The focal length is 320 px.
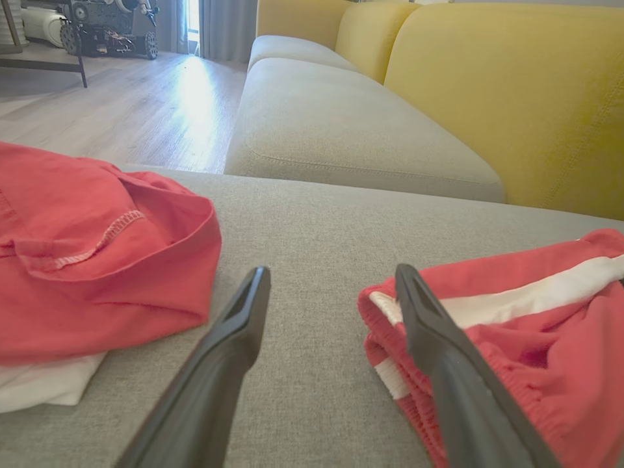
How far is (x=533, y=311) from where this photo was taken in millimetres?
195

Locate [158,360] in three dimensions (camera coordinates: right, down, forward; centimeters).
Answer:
(-8.0, 6.7, 16.7)

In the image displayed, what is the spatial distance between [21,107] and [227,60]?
7.509 ft

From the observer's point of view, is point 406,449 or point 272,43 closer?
point 406,449

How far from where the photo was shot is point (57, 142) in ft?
4.039

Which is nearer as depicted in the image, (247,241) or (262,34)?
(247,241)

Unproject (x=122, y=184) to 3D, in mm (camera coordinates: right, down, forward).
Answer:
(-130, -34, 225)

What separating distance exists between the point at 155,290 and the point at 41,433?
77mm

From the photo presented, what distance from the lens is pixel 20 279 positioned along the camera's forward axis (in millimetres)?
161

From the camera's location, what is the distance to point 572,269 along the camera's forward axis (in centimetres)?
23.9

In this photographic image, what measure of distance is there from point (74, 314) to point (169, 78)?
103.89 inches

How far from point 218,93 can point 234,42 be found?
1.473 metres

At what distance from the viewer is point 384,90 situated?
3.880ft

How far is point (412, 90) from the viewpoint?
119.4 centimetres

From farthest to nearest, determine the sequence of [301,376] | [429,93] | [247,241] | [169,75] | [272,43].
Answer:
[169,75]
[272,43]
[429,93]
[247,241]
[301,376]

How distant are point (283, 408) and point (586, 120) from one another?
0.700 meters

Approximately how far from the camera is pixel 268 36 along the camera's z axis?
2.360 meters

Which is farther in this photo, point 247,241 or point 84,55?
point 84,55

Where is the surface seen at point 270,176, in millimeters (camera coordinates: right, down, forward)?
(-69, -97, 547)

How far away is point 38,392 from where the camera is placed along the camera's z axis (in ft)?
0.454

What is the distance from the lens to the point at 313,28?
251.4 cm

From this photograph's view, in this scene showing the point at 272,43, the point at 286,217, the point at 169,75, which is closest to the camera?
the point at 286,217

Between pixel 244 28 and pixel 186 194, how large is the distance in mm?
3701
